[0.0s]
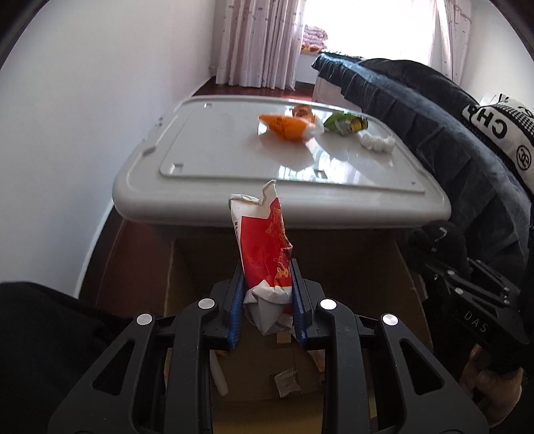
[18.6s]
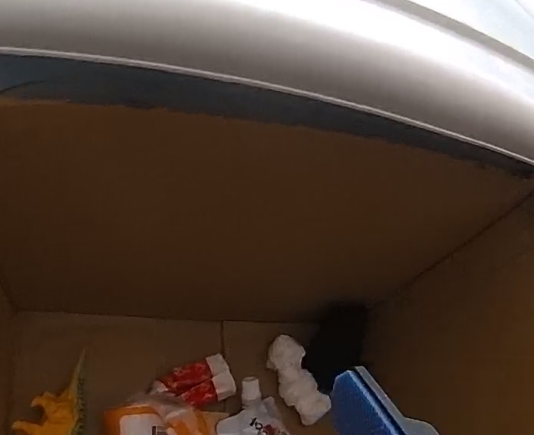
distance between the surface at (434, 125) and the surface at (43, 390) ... 376 millimetres
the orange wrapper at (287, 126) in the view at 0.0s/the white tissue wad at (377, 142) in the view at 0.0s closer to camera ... The orange wrapper
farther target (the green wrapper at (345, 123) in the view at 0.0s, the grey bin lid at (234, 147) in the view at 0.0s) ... The green wrapper
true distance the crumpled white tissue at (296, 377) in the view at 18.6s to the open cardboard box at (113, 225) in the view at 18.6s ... 263 millimetres
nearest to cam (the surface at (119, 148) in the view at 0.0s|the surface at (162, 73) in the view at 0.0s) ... The surface at (119, 148) in the view at 0.0s
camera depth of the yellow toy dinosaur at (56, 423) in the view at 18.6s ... 338 millimetres
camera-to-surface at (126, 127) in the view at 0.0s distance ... 590 millimetres
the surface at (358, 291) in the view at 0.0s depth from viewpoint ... 393 millimetres
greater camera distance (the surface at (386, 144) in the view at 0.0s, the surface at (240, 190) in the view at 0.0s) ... The surface at (386, 144) in the view at 0.0s
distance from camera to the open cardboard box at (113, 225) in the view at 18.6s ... 267 millimetres
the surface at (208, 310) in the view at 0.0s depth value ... 71 millimetres
